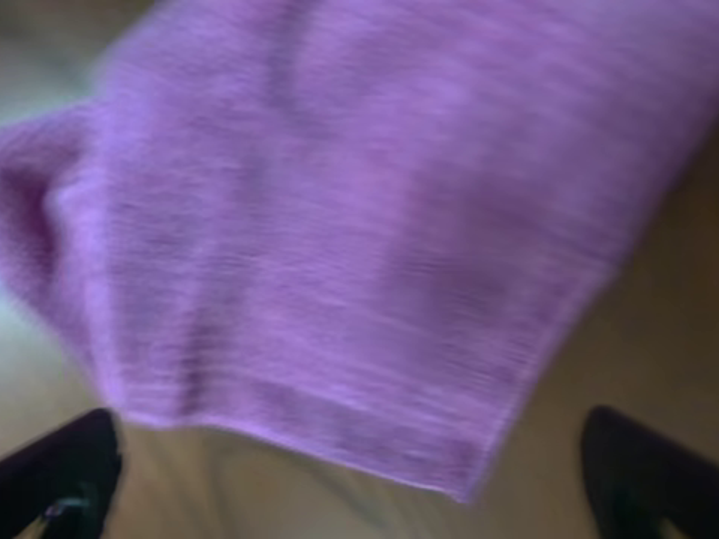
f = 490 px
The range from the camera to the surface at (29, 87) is 18 centimeters.
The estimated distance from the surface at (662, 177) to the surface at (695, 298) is 6 centimeters.
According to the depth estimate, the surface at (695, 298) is 21 centimeters from the camera.
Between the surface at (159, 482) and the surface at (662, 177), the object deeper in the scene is the surface at (159, 482).
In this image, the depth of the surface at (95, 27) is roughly 17 centimeters.
